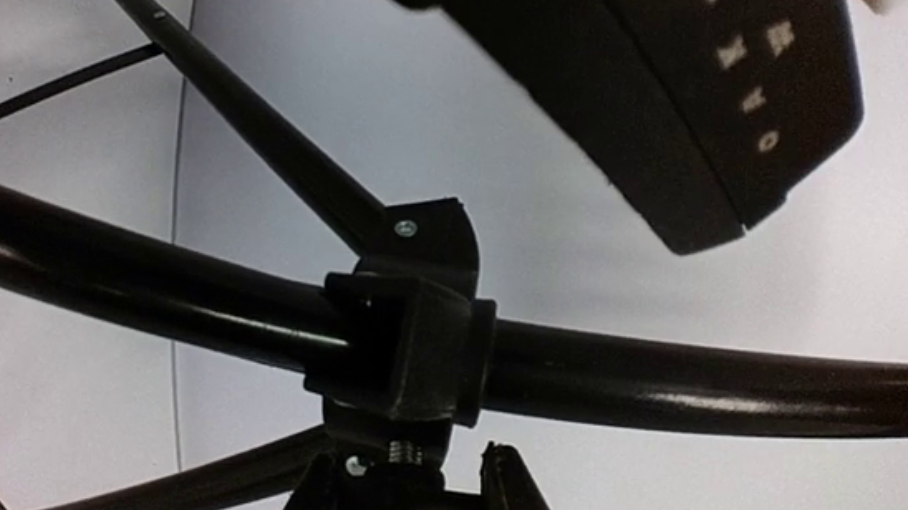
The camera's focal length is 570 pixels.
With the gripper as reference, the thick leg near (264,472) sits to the left.
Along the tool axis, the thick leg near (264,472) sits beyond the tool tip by 17 millimetres.
